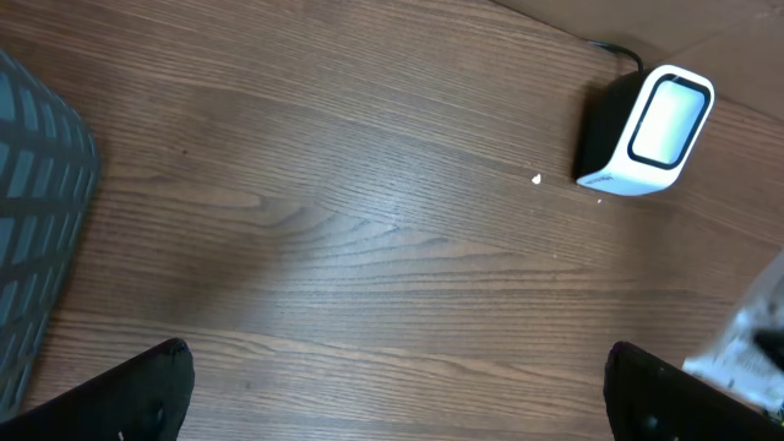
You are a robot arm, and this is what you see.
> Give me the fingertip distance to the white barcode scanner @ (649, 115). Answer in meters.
From the fingertips, the distance to the white barcode scanner @ (649, 115) comes to 0.404m.
